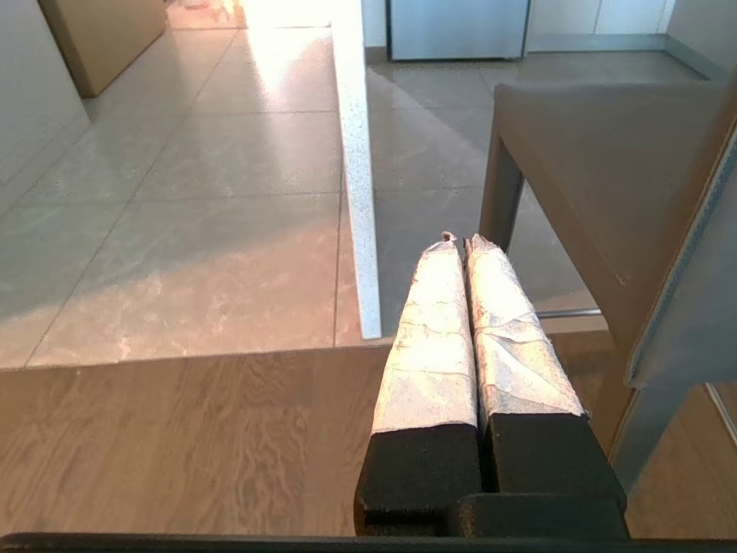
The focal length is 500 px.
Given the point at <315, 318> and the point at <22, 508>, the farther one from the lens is the point at <315, 318>.
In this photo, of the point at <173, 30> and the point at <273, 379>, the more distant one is the point at <173, 30>.
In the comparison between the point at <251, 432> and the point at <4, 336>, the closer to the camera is the point at <251, 432>.
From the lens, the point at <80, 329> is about 111.2 cm away.
